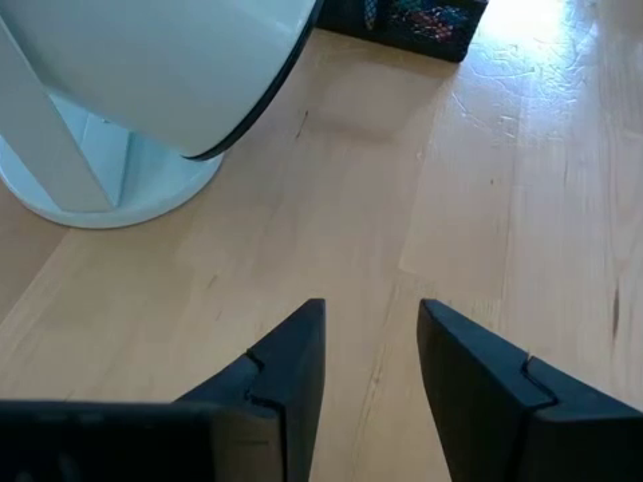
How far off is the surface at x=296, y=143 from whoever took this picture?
about 22.4 centimeters
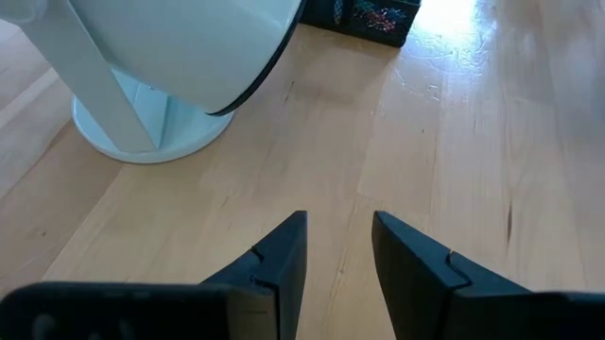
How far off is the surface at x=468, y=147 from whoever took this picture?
about 22.0 centimeters
